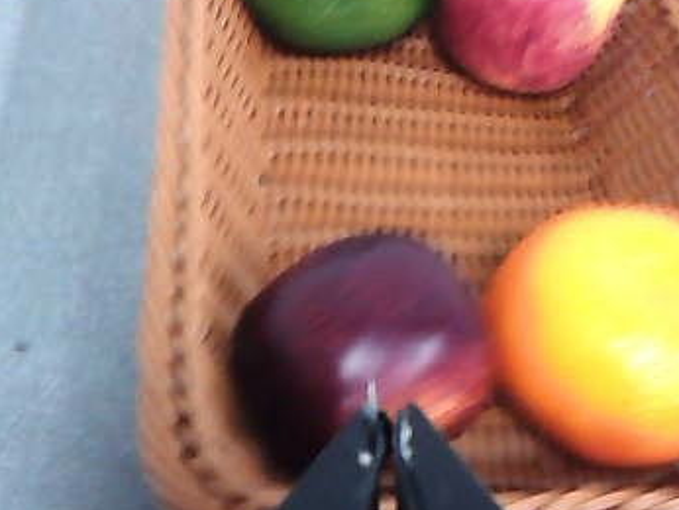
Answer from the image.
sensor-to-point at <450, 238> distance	12.4 inches
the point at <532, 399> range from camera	9.6 inches
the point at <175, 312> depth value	8.5 inches
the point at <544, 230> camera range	10.2 inches
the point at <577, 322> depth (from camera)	9.2 inches
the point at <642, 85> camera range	13.3 inches
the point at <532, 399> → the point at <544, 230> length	2.0 inches
